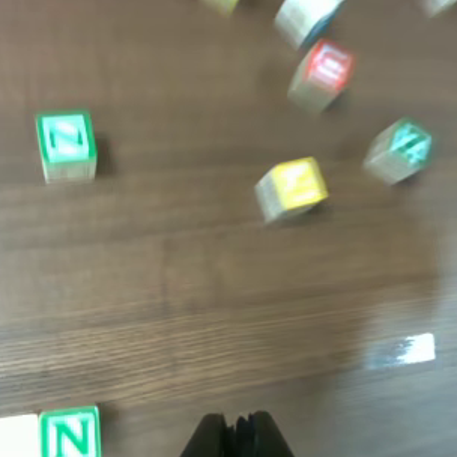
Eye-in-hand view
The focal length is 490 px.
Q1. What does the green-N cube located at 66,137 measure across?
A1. 0.031 m

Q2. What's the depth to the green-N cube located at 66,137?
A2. 0.279 m

